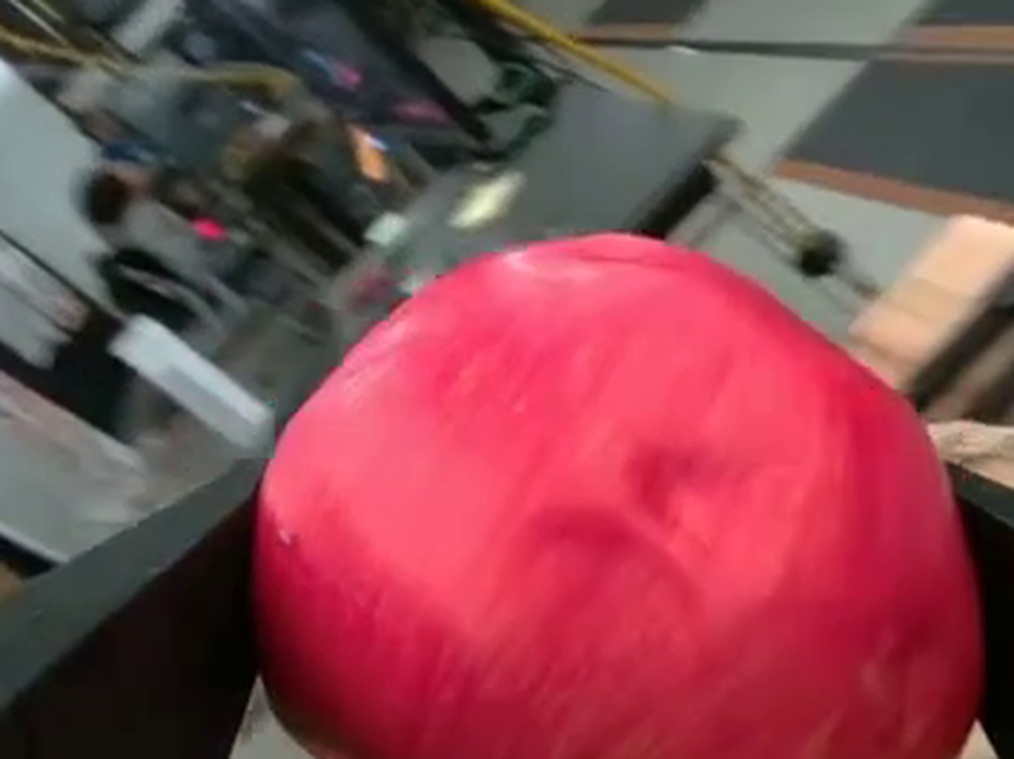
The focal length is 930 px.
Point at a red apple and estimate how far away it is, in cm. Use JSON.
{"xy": [614, 531], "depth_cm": 7.9}
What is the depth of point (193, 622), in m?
0.080
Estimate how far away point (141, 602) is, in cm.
7.2
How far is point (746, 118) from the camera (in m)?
3.155
